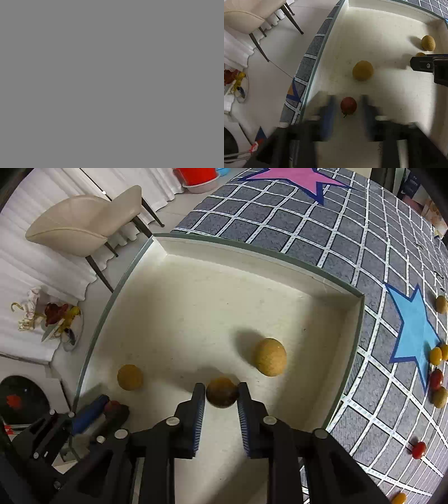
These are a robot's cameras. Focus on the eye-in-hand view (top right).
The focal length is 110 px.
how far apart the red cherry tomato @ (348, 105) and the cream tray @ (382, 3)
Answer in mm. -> 185 mm.
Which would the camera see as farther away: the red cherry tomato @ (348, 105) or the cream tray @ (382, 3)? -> The cream tray.
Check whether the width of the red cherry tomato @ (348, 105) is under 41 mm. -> Yes.
